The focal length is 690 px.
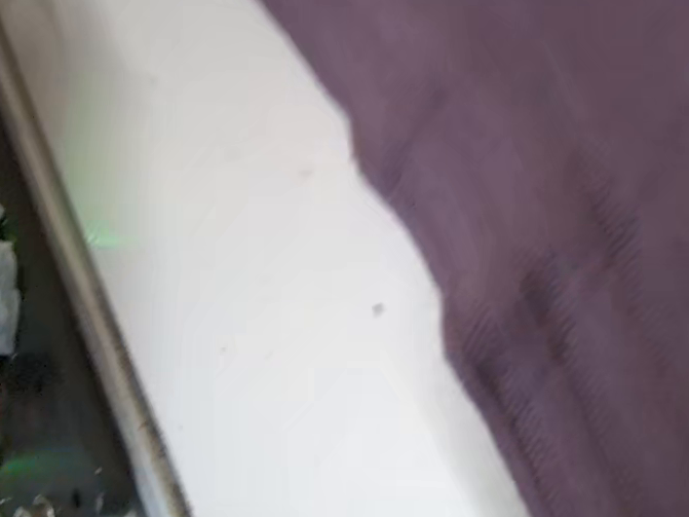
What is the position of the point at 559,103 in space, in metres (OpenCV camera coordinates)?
(0.039, -0.026, 0.121)

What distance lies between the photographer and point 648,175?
0.11 m

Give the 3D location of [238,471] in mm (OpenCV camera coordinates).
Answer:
(-27, 54, 192)

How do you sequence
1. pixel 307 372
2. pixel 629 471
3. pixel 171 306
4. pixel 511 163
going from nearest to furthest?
pixel 629 471
pixel 511 163
pixel 307 372
pixel 171 306

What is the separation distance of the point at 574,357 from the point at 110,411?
17.0 centimetres

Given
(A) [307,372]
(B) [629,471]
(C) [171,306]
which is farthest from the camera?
(C) [171,306]

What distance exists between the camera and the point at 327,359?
0.17 metres

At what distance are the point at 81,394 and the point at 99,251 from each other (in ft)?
0.15

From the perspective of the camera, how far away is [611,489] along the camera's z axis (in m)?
0.11

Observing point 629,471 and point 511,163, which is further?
point 511,163

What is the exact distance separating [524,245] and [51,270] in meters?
0.19

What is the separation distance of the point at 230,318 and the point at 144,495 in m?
0.06

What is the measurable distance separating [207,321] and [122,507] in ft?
0.22

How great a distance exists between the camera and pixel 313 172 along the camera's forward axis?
0.17 metres

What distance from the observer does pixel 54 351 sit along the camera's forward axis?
0.25 meters

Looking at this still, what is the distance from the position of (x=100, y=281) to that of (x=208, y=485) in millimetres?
83

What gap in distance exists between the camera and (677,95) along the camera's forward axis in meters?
0.10

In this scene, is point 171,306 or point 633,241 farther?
point 171,306

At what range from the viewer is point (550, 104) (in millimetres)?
123

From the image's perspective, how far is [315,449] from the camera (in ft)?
0.55

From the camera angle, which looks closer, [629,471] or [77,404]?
[629,471]

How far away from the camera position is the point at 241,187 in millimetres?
196

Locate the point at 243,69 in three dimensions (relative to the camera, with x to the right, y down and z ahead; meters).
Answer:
(-0.023, -0.045, 0.197)
